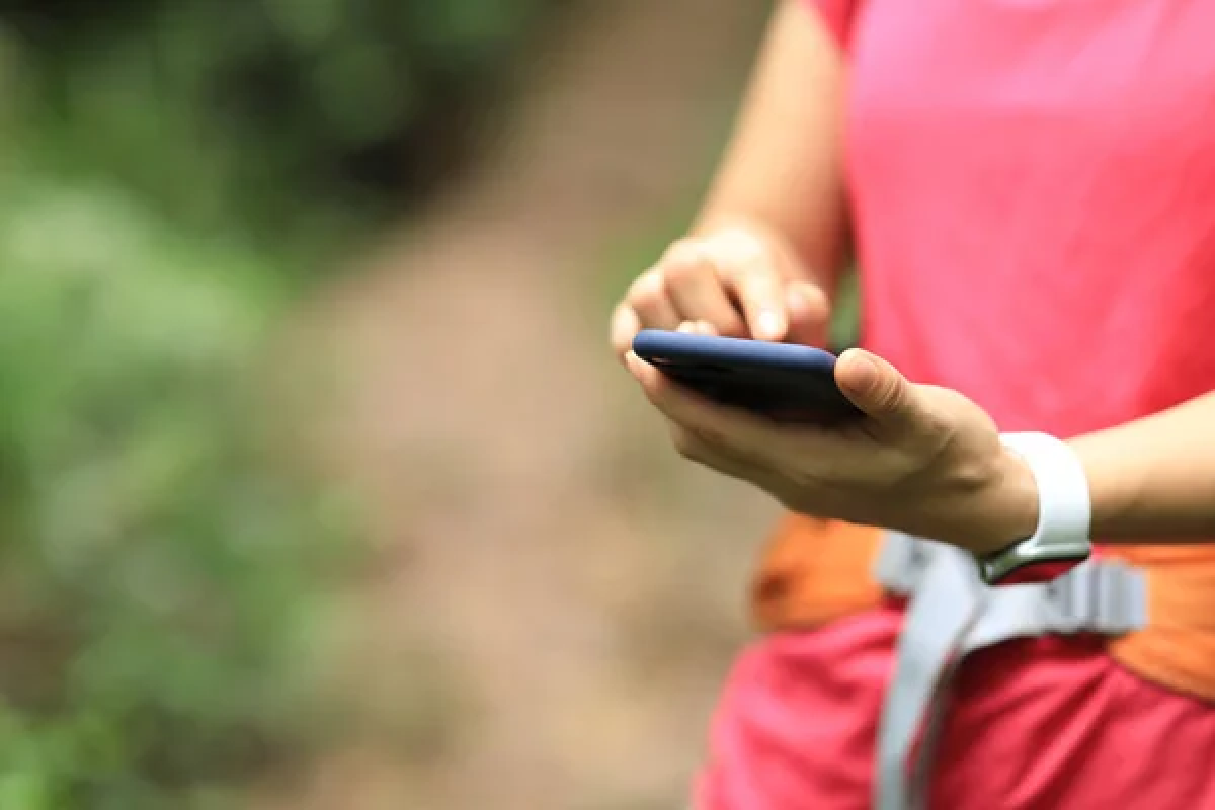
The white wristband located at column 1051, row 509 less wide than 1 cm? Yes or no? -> No.
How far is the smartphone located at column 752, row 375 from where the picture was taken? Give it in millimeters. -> 822 mm.
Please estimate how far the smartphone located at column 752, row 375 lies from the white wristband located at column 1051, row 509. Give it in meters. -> 0.130 m.
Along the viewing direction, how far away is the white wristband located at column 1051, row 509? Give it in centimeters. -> 84.0 cm.
